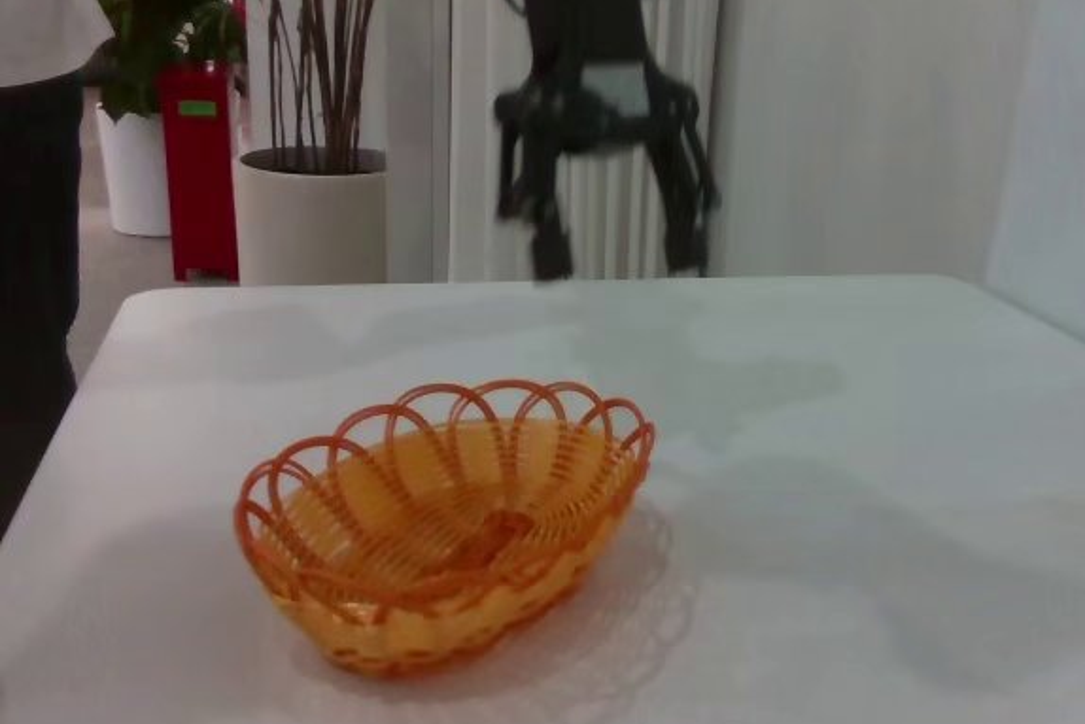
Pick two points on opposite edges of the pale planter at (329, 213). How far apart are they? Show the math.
Actual size ≈ 30.4 cm
Endpoints: (237, 215), (385, 213)
Apparent size = sqrt((385 - 237)^2 + (215 - 213)^2) = 148 px
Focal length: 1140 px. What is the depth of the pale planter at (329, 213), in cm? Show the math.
Distance = focal length * actual size / apparent size = 1140 * 30.4 / 148 = 234.2 cm
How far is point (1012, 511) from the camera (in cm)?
50.2
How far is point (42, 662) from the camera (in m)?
0.367
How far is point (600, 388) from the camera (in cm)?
62.1
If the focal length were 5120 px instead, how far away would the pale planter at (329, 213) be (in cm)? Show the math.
Distance = focal length * actual size / apparent size = 5120 * 30.4 / 148 = 1051.7 cm
